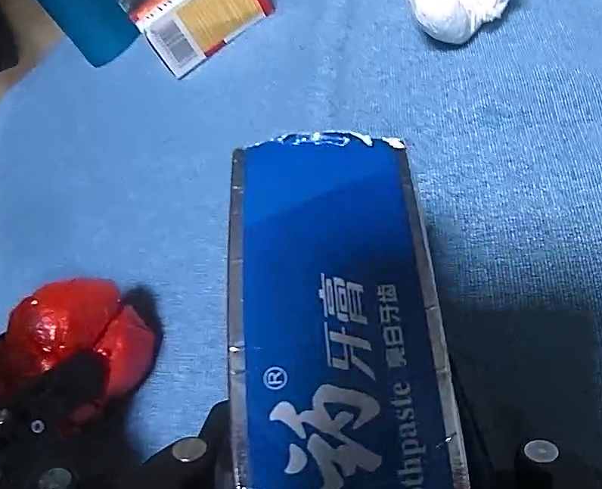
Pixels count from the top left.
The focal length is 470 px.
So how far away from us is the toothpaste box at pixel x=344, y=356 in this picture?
3.3 inches.

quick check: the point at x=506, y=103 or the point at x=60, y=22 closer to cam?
The point at x=506, y=103.

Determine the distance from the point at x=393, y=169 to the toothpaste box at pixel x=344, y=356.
1.7 inches.

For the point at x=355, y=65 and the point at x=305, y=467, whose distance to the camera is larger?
The point at x=355, y=65.

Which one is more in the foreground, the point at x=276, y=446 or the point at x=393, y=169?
The point at x=276, y=446.

